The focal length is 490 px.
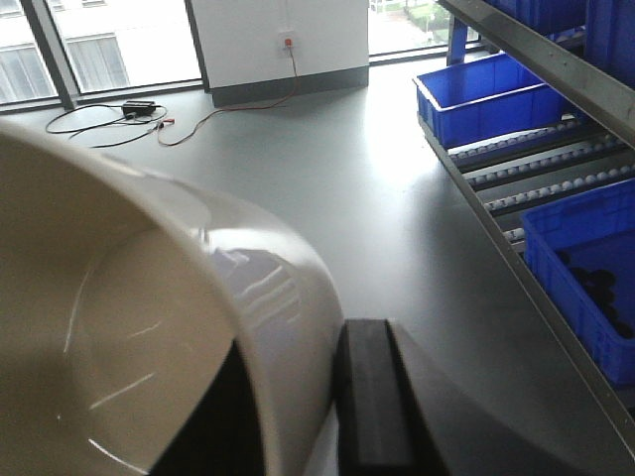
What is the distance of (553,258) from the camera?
107.5 cm

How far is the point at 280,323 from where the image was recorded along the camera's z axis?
88mm

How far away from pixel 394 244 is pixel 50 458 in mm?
1718

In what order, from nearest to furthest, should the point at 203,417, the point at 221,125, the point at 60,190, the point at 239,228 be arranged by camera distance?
the point at 203,417 < the point at 239,228 < the point at 60,190 < the point at 221,125

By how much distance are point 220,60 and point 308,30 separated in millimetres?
566

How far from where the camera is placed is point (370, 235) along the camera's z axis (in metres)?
1.892

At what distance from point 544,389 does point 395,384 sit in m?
1.350

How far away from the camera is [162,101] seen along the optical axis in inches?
127.60

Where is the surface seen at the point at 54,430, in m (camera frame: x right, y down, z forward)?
(-0.080, 0.064, 0.153)

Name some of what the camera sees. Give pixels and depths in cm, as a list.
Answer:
- white bin (150, 328): 15.8 cm

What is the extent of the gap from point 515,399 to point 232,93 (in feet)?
8.111

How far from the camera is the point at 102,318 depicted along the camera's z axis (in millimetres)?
160

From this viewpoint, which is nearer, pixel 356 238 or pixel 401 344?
pixel 401 344

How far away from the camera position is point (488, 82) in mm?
1893

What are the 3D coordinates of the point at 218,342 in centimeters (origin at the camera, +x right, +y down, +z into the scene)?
(-3.0, 3.7, 15.1)

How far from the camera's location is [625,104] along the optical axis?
77.4 centimetres

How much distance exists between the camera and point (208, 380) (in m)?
0.152

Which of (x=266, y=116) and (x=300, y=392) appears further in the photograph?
(x=266, y=116)
